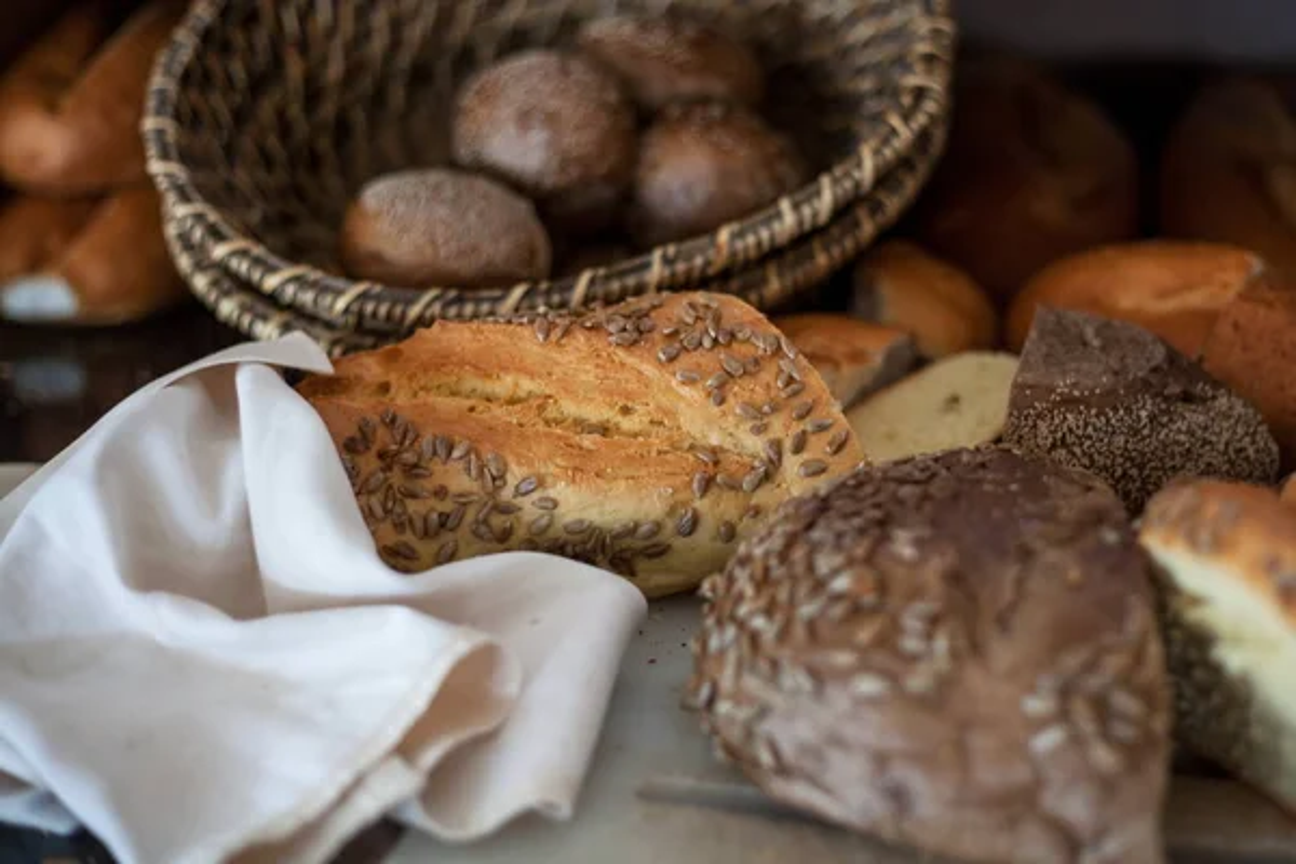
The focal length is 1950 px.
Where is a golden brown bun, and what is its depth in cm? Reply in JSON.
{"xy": [586, 437], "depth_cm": 65.9}
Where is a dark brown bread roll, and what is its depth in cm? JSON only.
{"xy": [1130, 409], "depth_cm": 67.3}
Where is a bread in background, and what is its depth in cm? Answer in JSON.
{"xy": [1143, 288], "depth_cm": 77.9}
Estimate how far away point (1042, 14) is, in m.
1.024
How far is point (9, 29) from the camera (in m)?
0.883
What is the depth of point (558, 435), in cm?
65.9
